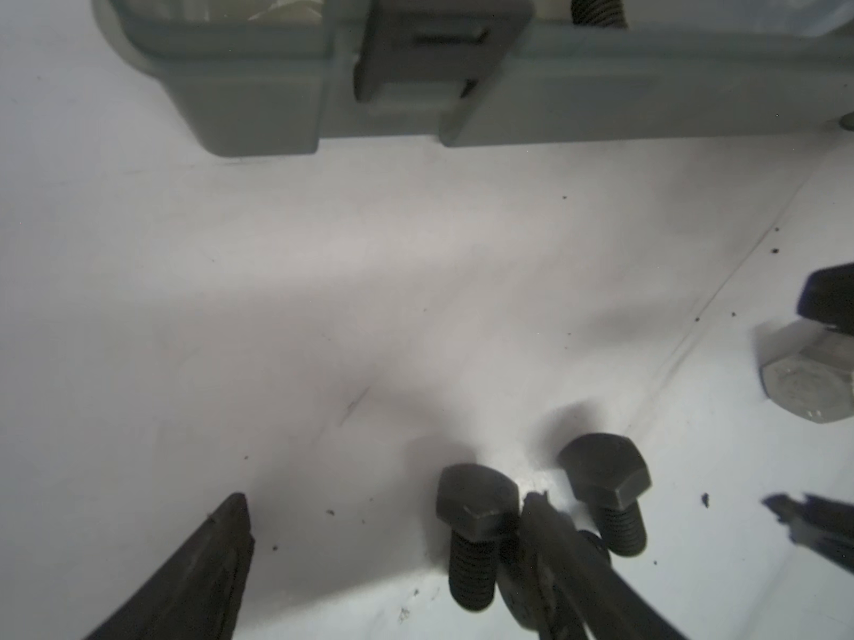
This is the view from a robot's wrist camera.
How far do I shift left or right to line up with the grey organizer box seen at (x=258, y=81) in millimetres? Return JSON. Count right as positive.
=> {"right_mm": -21}
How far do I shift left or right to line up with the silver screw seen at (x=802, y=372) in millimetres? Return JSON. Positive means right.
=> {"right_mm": 153}
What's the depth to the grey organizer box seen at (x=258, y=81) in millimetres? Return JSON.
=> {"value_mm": 63}
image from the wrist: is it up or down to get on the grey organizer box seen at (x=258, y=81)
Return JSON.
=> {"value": "up"}
